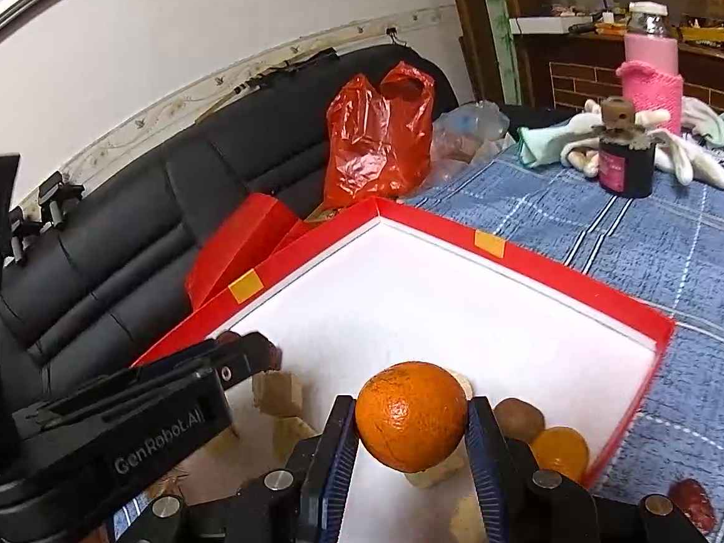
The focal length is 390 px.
Assuming identical actual sizes, which would cover fewer pixels: the orange located at (410, 417) or the pink bottle located at (649, 71)?
Answer: the pink bottle
If you read the image row by row starting at the top edge, which of the dark jar or the pink bottle located at (649, 71) comes up first?
Answer: the pink bottle
Of the pink bottle located at (649, 71) and the brown round fruit located at (518, 420), how many sit further right in the photo than the brown round fruit located at (518, 420): one or none?
Answer: one
Suppose the picture is spun 180°: on which side of the orange located at (410, 417) does the pink bottle located at (649, 71) land, right or left?
Answer: left
If the robot grabbed at the view's centre and missed the brown round fruit located at (518, 420), on which side of the brown round fruit located at (518, 420) did that attempt land, left or right?
Answer: left
The arm nudges the dark jar directly toward the orange located at (410, 417). In which image direction does the dark jar move, left or right?
Answer: left
